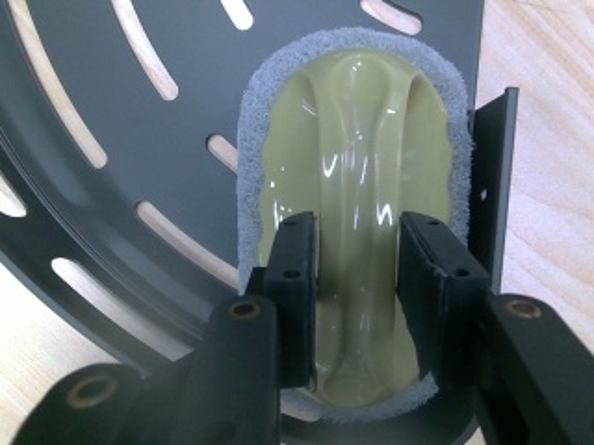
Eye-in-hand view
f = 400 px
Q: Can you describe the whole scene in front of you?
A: A scrubber with a shiny olive-green handle and a bluish-grey sponge base sits between the black gripper fingers. Beneath it is a dark grey rack or tray with rounded slots and a raised edge. A pale wood-grain surface shows through the slots and around the sides.
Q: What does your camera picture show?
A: It shows a sponge scrubber with a glossy green handle between two black gripper fingers, over a dark slotted rack or tray.
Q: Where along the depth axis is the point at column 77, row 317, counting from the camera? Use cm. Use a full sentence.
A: The distance from the camera to the point at column 77, row 317 is 13.8 centimetres.
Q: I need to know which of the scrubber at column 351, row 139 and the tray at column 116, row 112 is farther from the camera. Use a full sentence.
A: Of the scrubber at column 351, row 139 and the tray at column 116, row 112, the more distant from the viewpoint is the tray.
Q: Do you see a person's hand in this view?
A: No, there isn't one in view.
